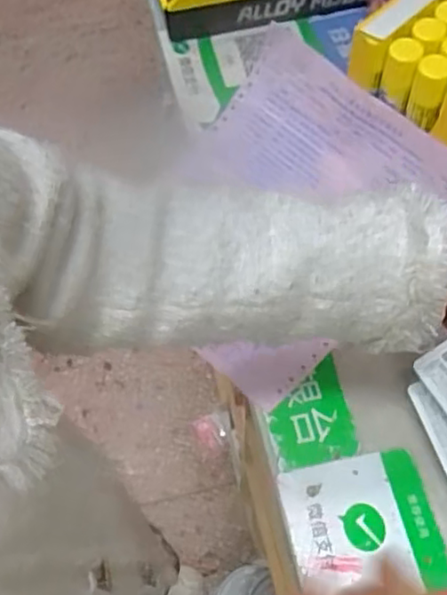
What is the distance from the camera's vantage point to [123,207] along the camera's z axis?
0.365 metres

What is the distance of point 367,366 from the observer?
19.47 inches

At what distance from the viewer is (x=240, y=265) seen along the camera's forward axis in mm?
373

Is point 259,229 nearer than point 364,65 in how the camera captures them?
Yes

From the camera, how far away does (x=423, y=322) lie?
1.266 feet

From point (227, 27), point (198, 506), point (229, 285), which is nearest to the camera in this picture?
point (229, 285)

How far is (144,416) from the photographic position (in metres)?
1.457

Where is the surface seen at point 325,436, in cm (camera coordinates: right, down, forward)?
(7.4, 10.3, 47.1)

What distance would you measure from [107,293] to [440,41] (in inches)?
13.47

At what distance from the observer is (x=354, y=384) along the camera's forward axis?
492mm

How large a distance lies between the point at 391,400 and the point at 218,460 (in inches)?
37.26

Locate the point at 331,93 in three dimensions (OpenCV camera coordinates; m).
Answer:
(0.091, -0.168, 0.582)

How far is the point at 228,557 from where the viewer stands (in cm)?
126.3

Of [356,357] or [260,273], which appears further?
[356,357]

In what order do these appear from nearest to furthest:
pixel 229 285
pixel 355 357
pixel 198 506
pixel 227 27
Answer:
1. pixel 229 285
2. pixel 355 357
3. pixel 227 27
4. pixel 198 506

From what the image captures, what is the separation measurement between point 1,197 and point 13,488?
0.459 feet

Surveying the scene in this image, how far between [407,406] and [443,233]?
0.153 m

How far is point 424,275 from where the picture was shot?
14.60 inches

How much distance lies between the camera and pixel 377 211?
38.1 centimetres

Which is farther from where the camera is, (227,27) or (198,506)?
(198,506)

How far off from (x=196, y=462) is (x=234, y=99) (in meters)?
0.932

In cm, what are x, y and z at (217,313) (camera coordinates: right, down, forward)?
(-0.4, 1.1, 37.7)

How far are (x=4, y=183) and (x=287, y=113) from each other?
0.368m
